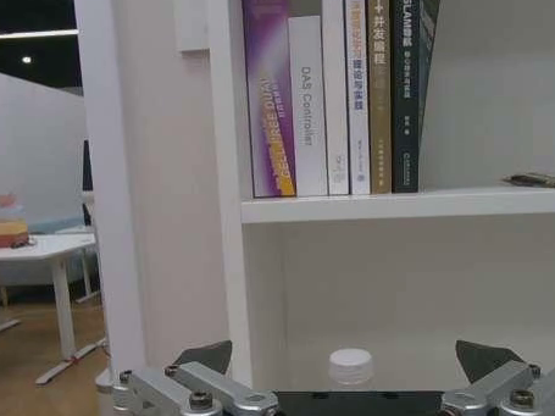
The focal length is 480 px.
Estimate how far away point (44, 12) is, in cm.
525.5
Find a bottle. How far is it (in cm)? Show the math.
Pixel: (349, 364)
Opposite edges: (329, 370), (372, 370)
Size in pixels = 372 - 329 = 43 px
Physical size ~ 3.8 cm
Distance = focal length * physical size / size in pixels = 480 * 3.8 / 43 = 42.4 cm
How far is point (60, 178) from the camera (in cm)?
484.6
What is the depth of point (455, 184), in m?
0.641
